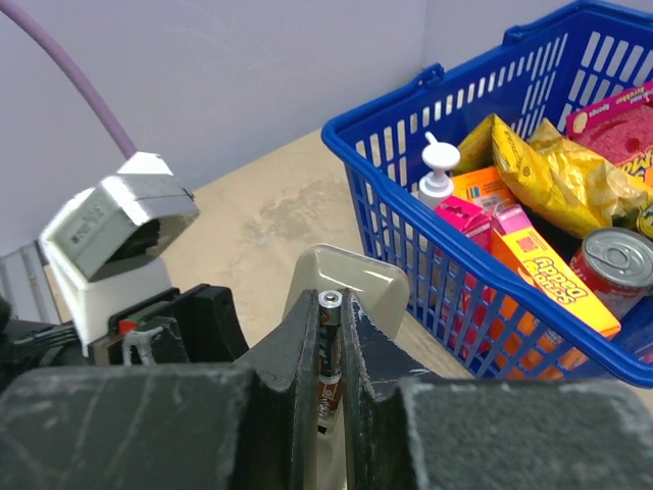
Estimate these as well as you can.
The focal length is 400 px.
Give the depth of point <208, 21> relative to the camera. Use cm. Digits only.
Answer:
51.1
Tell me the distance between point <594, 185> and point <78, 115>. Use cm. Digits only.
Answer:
60.5
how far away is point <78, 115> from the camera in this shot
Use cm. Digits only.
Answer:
48.8
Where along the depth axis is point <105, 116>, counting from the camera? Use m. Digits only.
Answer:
0.195
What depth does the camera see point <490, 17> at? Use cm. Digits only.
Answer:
62.9
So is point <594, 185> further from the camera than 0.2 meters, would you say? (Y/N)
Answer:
Y
